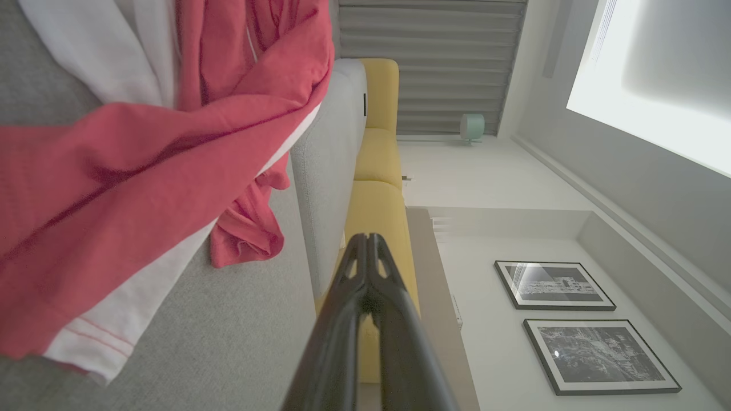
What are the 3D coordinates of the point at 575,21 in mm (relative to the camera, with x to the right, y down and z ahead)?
(2076, -1949, 2636)

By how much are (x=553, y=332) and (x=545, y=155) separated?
2.24 meters

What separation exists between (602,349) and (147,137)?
1.98 m

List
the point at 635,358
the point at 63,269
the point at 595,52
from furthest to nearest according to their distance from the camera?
the point at 595,52, the point at 635,358, the point at 63,269

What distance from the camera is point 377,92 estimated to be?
108.64 inches

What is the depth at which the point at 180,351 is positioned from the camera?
17.3 cm

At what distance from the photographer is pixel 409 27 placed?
10.394 ft

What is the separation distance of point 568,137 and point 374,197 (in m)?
2.37

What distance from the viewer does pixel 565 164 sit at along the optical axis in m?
2.76

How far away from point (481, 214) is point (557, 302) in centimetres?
78.8

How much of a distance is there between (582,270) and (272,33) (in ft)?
7.88

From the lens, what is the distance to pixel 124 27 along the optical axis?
110 millimetres

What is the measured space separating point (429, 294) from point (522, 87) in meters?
3.26

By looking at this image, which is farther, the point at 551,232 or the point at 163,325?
the point at 551,232

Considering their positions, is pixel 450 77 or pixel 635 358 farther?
pixel 450 77

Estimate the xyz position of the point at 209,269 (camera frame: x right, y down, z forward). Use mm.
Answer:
(-112, 37, 198)

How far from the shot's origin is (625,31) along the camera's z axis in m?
2.07

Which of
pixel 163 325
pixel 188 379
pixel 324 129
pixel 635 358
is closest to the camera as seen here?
pixel 163 325

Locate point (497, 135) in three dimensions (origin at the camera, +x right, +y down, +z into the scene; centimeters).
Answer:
(178.4, -112.8, 374.4)

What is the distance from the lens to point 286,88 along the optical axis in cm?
15.1

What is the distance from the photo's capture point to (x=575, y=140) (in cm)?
262.6

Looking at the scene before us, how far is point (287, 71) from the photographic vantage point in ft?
0.49

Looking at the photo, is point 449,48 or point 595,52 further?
point 449,48
